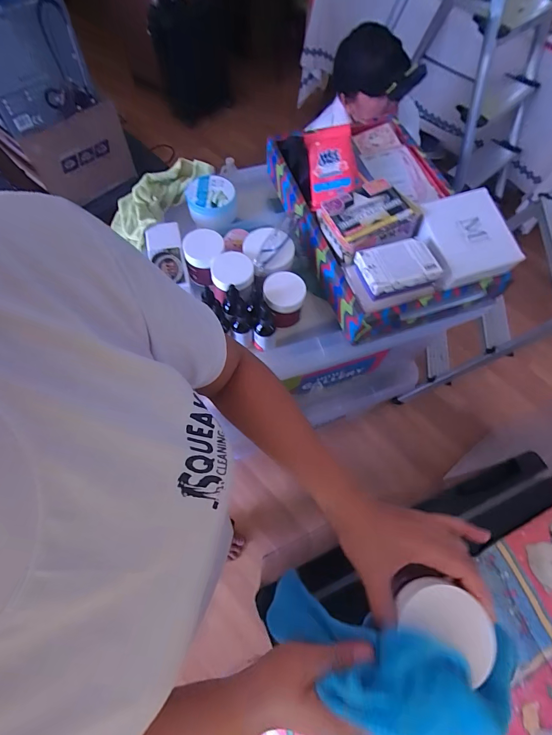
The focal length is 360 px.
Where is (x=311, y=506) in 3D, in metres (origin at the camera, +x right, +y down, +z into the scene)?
(0.126, 0.492, 1.264)

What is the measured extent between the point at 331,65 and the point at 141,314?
2.31 metres

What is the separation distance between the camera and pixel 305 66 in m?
2.03

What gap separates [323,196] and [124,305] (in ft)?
1.81

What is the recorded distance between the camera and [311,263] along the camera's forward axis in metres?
0.71

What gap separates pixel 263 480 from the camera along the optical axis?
51.96 inches

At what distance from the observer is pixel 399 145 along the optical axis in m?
0.75

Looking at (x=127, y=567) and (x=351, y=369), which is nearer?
(x=127, y=567)

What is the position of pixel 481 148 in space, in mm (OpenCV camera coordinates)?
(912, -972, 1583)

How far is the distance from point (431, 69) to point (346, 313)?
156.3 centimetres

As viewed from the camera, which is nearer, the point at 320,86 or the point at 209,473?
the point at 209,473

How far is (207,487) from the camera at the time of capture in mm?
268

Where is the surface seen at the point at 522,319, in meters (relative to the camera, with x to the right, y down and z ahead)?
(1.291, -0.252, 1.869)

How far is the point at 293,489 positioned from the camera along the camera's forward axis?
4.241 feet

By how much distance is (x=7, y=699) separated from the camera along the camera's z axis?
164 millimetres

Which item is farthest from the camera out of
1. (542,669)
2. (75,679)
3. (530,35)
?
(530,35)

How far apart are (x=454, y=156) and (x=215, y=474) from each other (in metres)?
2.41

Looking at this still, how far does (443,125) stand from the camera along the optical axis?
1.75 meters

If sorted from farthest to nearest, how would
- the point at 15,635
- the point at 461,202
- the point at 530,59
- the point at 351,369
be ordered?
the point at 530,59, the point at 351,369, the point at 461,202, the point at 15,635

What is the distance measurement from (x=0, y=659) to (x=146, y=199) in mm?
752

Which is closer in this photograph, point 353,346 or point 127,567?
point 127,567

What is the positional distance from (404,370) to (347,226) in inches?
21.99

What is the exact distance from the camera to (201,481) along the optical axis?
0.864 ft
